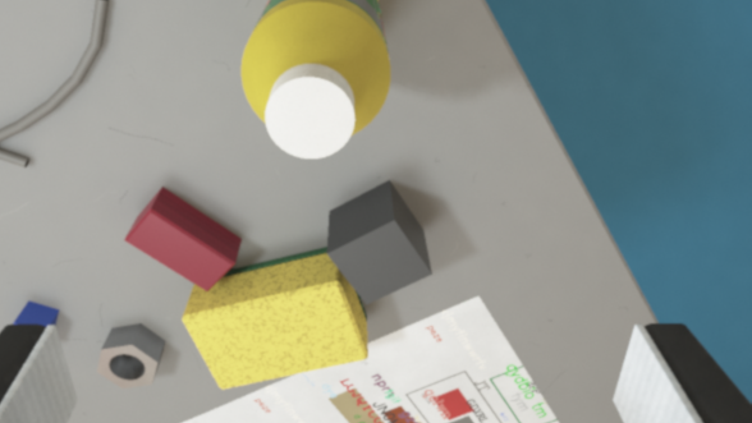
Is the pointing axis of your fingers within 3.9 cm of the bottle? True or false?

True

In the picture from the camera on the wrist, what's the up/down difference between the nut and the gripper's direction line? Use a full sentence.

In the wrist view, the vertical jog that puts the tool tip in line with the nut is 24.8 cm down.

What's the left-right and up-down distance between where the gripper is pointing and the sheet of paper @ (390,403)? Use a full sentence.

Centering the claw on the sheet of paper means moving it 3.6 cm to the right and 29.4 cm down.

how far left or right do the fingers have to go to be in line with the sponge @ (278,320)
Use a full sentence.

The lateral move that lines the hand up with the sponge @ (278,320) is 4.0 cm to the left.

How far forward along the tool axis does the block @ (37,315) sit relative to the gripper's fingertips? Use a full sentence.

Counting only the direction the gripper points, the block @ (37,315) is ahead of the jaw tips by 22.7 cm.

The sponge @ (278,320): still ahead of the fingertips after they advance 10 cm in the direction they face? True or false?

True

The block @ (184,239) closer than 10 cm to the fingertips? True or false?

False

